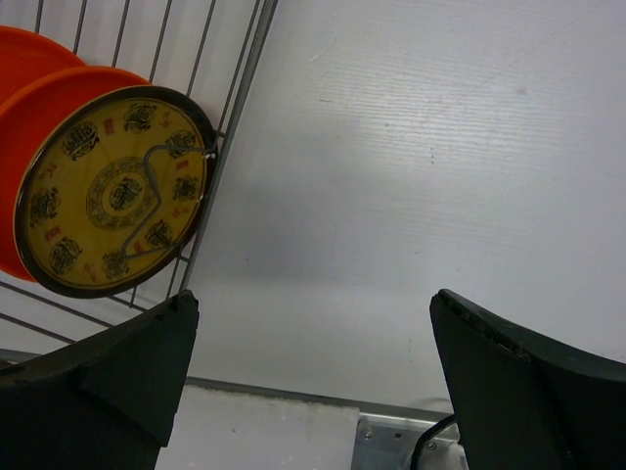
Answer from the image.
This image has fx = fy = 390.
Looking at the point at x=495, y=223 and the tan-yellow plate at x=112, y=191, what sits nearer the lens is the tan-yellow plate at x=112, y=191.
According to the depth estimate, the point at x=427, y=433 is 33.5 cm from the camera.
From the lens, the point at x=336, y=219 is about 32.3 cm away.
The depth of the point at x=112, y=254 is 26.9 cm.
